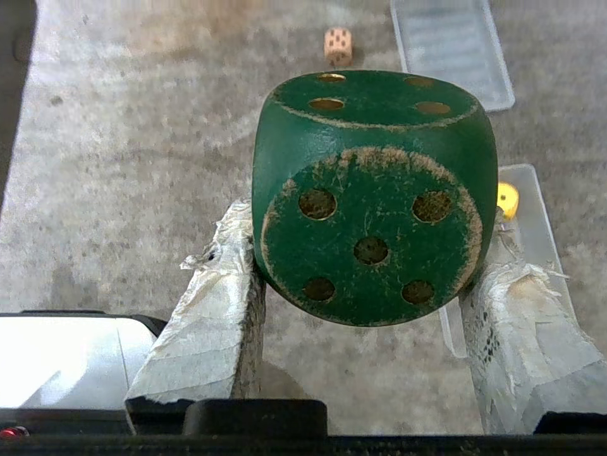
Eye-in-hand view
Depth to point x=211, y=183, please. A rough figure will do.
The camera is 74 centimetres from point x=211, y=183.

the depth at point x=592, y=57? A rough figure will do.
About 73 centimetres from the camera.

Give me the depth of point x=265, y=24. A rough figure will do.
Around 82 centimetres.

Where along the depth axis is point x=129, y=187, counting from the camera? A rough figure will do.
75 centimetres.

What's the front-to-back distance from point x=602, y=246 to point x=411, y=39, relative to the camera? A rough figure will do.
Point x=411, y=39 is farther by 13 centimetres.

